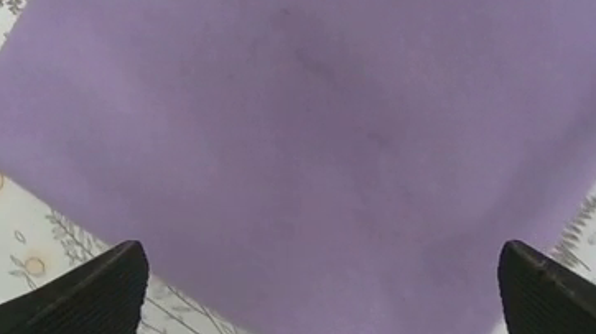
In the direction the gripper is pointing, how far off is the lilac cloth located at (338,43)?

About 5.0 inches

From the jaws, how far left or right is the lilac cloth?

Right by 0.2 inches

